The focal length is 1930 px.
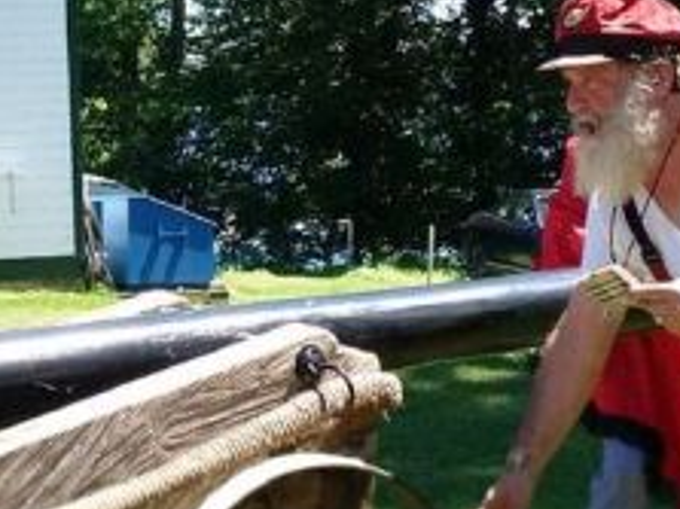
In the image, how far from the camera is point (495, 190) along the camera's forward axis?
3139 centimetres

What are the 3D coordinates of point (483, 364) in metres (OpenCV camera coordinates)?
(0.98, 0.76, 13.72)

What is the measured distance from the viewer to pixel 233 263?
30108mm

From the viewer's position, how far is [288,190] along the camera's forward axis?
1271 inches

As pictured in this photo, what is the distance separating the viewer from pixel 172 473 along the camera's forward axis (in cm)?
373

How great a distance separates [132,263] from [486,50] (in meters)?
12.8

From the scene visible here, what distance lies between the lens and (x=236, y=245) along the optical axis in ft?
104

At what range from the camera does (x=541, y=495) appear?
863 centimetres

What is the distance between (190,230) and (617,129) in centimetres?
1681

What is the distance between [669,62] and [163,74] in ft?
103

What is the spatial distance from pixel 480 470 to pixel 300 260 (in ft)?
74.1

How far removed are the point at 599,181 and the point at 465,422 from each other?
7186 millimetres

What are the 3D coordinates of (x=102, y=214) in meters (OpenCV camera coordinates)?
(-2.52, -0.42, 20.37)

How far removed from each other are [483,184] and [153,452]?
91.6ft

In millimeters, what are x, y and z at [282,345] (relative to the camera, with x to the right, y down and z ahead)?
(-120, 187, 3984)

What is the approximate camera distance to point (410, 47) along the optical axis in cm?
3223

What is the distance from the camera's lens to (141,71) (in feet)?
118

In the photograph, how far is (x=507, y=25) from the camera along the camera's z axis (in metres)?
31.1
